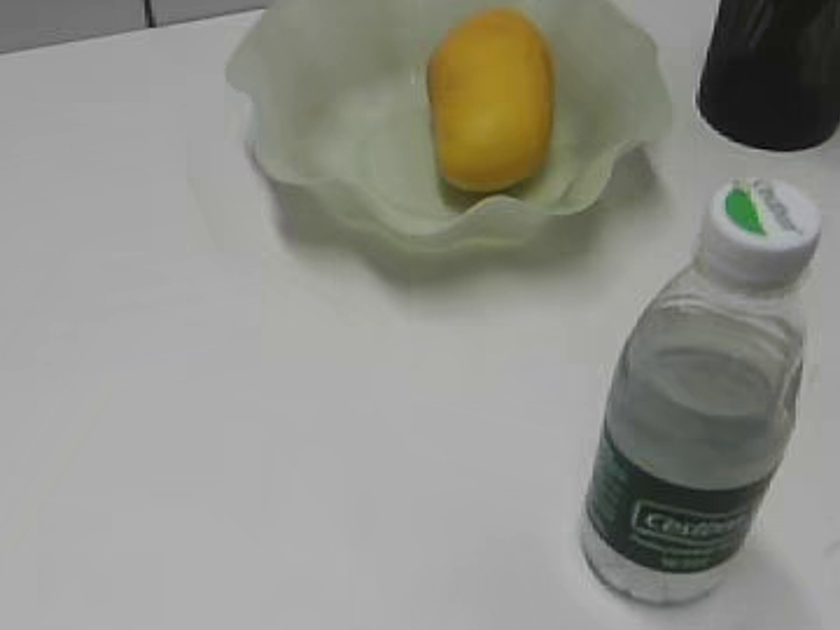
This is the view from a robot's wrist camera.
Prompt: The mango seen at (491, 82) stays where it is. Does the bottle seen at (698, 421) need to be moved left or right to reach it?
A: left B: right
Response: A

Prompt: Would the gripper, opening to 100mm, be too small for the bottle seen at (698, 421)?
A: Yes B: No
Response: B

Prompt: To reach where the bottle seen at (698, 421) sits, must the mango seen at (491, 82) move closer to the camera or farther from the camera?
A: closer B: farther
Response: A

Prompt: The bottle seen at (698, 421) remains still. In the picture, must the mango seen at (491, 82) travel down or up to get to it?
A: down B: up
Response: A

